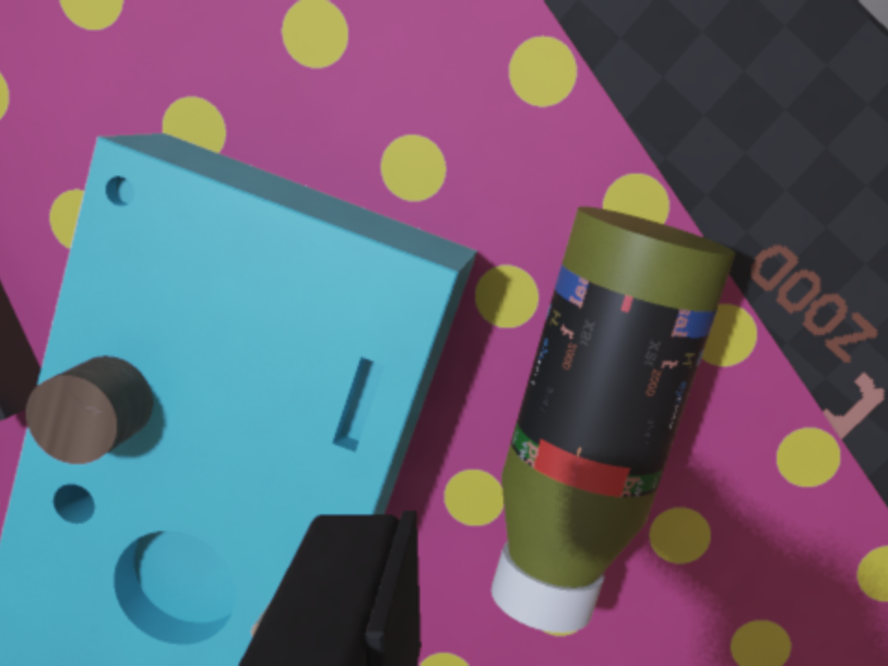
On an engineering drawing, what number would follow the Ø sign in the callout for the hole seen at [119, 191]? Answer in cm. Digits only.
0.8

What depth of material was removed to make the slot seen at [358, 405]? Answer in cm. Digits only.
0.8

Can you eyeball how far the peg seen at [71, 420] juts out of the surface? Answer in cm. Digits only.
1.9

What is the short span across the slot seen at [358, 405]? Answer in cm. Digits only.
0.7

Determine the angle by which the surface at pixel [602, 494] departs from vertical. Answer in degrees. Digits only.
76

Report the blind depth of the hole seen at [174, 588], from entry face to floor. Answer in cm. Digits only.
1.2

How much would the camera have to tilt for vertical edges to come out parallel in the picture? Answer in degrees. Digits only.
73

